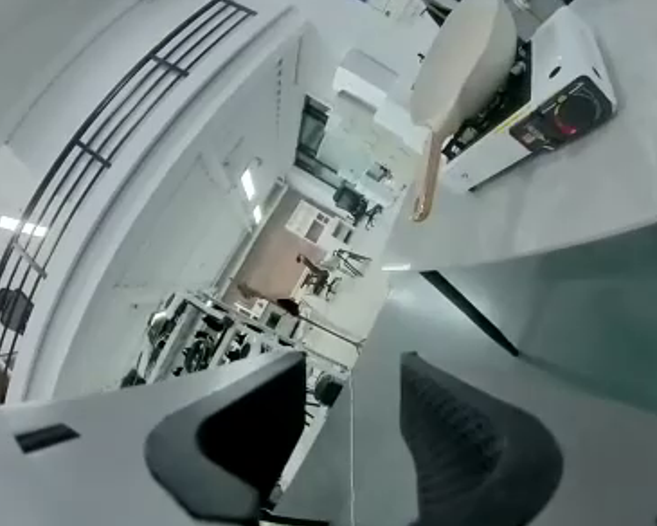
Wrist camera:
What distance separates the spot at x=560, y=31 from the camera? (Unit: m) It's 0.249 metres away.
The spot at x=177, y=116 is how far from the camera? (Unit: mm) Somewhere near 2313 millimetres.
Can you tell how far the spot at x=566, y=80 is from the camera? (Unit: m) I'd say 0.222 metres.
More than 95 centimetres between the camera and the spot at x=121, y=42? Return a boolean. True
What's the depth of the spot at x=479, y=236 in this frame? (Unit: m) About 0.439 metres.
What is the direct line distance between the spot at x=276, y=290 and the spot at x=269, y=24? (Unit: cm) That's roughly 396.9 centimetres.
